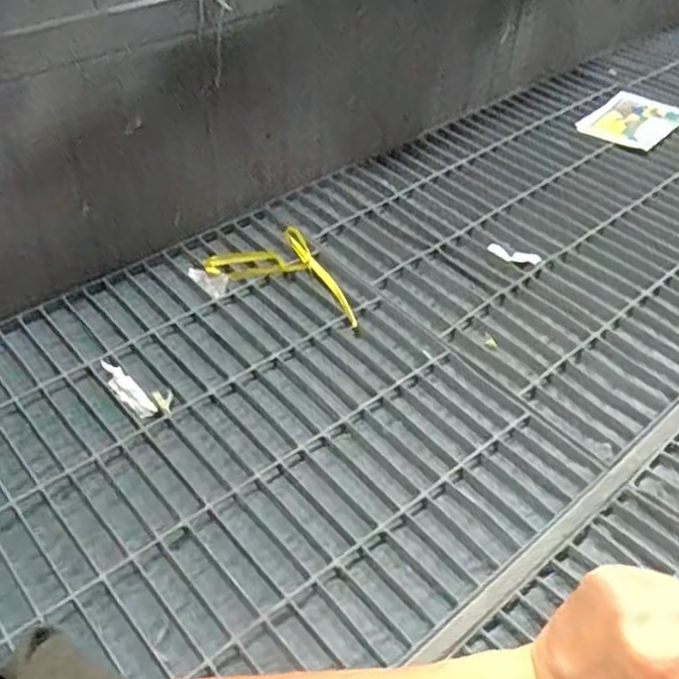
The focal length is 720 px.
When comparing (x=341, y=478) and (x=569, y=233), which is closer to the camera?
(x=341, y=478)

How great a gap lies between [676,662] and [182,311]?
1.235 meters

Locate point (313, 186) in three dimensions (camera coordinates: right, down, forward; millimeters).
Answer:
(-59, -351, 1651)

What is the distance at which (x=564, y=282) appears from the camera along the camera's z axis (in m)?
1.473

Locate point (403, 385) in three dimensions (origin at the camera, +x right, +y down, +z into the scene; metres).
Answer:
(0.113, 0.080, 1.262)

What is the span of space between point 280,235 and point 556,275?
585 millimetres

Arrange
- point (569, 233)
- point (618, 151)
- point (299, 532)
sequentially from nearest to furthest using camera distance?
point (299, 532) < point (569, 233) < point (618, 151)

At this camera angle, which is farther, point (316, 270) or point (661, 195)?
point (661, 195)

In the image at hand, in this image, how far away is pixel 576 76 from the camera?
83.74 inches

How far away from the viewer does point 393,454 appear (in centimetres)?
117.2

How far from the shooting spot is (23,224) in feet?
4.135

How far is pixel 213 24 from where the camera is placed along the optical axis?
1170mm

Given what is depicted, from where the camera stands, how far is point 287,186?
5.213 ft

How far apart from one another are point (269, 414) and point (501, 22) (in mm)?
1192

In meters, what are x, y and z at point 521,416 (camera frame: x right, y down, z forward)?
(0.314, 0.133, 1.232)

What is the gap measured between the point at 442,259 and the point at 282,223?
38.6 cm

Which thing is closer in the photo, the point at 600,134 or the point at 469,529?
the point at 469,529

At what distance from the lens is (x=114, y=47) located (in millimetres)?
1130

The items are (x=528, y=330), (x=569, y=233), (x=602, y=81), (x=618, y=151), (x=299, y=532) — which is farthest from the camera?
(x=602, y=81)

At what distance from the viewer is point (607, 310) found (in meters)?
1.426

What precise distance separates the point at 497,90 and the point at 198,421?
1.286 m

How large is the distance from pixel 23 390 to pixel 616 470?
99.1 centimetres

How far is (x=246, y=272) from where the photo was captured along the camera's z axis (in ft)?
4.645
